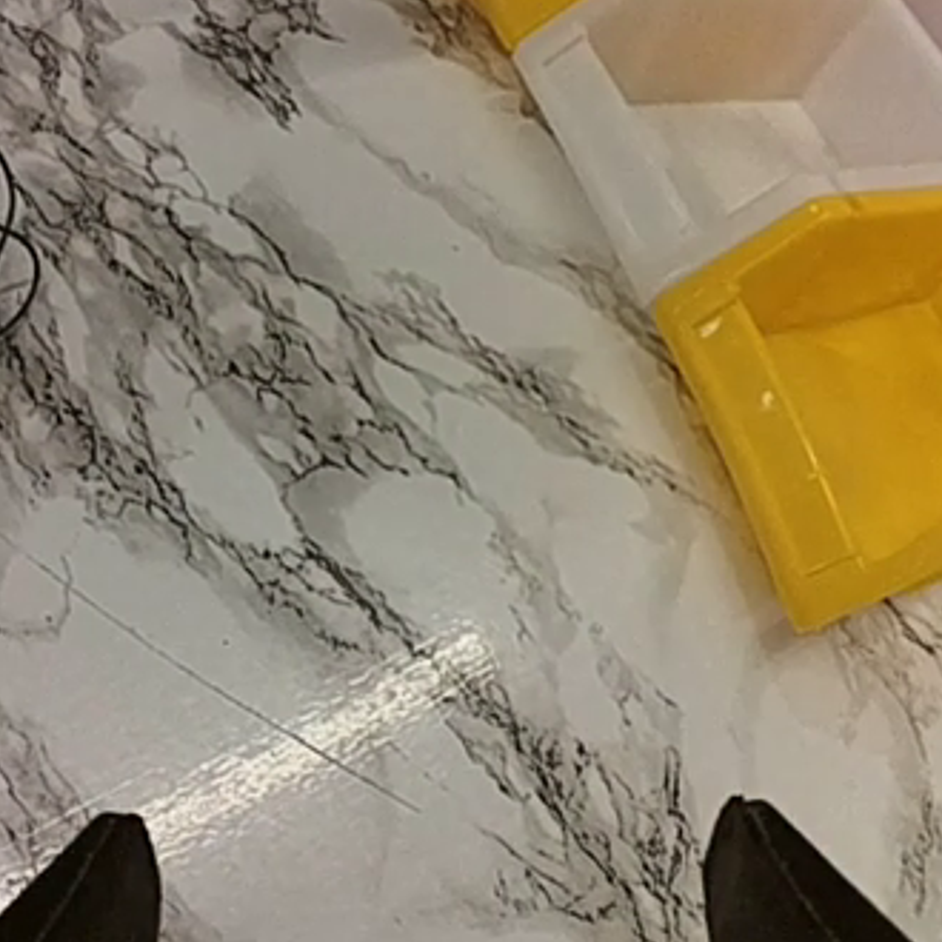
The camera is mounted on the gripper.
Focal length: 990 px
State which side of the image the white plastic bin at (715, 95) should be moved toward to align with the gripper. Format: JSON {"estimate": "left"}
is the yellow bin at (917, 375) right of your jaws? Format: JSON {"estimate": true}
